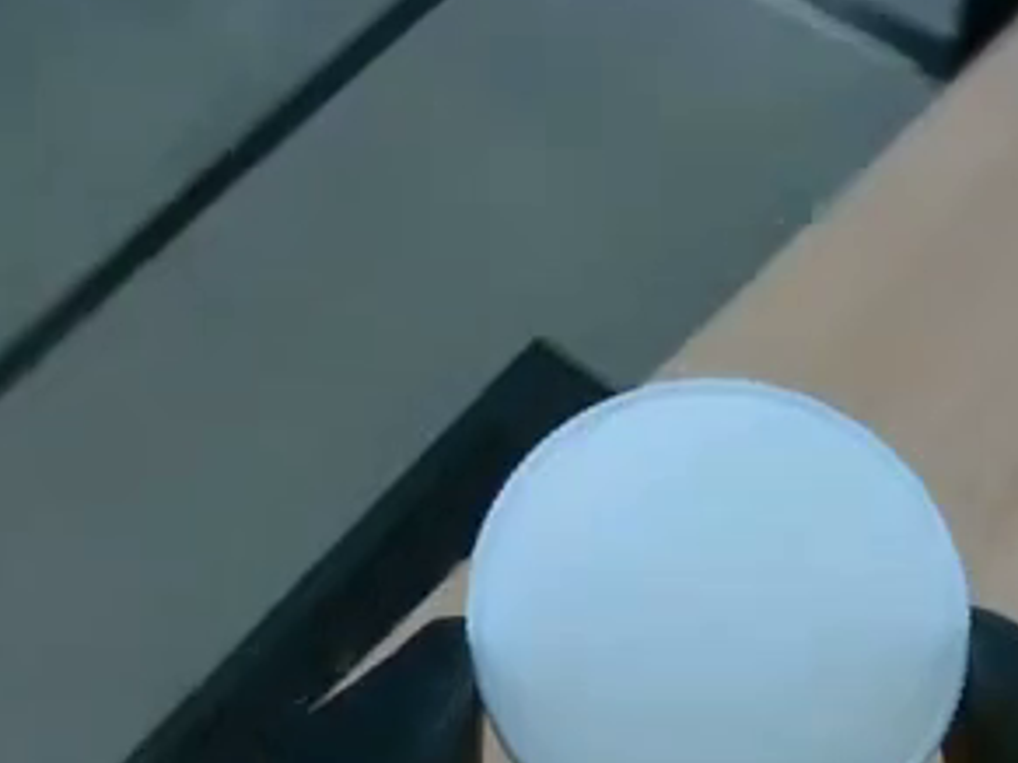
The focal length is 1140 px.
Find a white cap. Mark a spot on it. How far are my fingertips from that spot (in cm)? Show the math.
Where the fingertips would meet: at (704, 671), depth ≈ 11.0 cm
White cap: at (715, 617), depth ≈ 9.9 cm
Forward = object depth - fingertip depth = 9.9 - 11.0 = -1.1 cm
Right of the fingertips ≈ 0.0 cm
Down from the fingertips ≈ -0.6 cm
Distance = √(forward² + right² + down²) = √((-1.1)² + 0.0² + (-0.6)²) = 1.3 cm
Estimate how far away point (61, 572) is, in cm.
155.8
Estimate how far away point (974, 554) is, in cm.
27.2
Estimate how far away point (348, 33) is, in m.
1.912
